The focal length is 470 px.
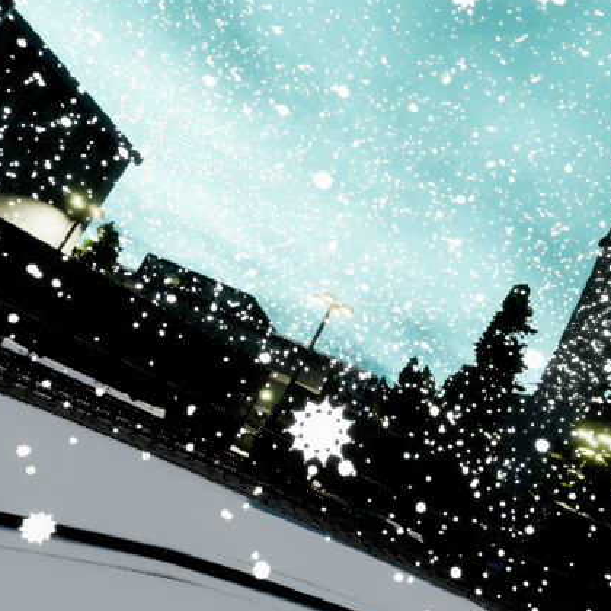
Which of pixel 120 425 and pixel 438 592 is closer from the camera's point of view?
pixel 438 592

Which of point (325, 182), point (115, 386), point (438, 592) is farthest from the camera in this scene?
point (115, 386)

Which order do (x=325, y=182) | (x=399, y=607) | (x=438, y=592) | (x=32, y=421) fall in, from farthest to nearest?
(x=438, y=592), (x=32, y=421), (x=399, y=607), (x=325, y=182)

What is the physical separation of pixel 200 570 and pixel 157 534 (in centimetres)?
86

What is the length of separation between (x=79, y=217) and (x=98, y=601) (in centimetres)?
3363

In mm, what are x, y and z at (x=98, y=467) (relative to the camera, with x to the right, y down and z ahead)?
(-4053, 3277, 9321)

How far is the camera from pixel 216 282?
39.0m

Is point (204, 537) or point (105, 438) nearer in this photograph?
point (204, 537)

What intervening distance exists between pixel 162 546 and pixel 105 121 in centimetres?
3459

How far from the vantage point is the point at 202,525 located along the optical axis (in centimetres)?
860

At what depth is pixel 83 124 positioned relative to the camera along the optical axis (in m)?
35.3

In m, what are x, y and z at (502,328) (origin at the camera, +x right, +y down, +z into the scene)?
(14.63, 1.80, 33.08)

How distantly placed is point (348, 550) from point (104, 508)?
26.6 ft

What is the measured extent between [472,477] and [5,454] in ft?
61.9

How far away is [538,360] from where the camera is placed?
315 cm

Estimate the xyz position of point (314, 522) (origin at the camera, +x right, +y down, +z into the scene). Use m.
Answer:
(0.34, 7.31, 14.71)

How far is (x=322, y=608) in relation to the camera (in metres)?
7.66

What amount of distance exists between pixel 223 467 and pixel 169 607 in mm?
10270

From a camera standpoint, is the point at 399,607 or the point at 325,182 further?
the point at 399,607

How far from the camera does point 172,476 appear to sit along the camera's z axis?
38.1 ft

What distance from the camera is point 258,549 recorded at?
28.6 feet

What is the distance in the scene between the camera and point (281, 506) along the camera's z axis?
49.7 feet

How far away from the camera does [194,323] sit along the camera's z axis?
3452 centimetres
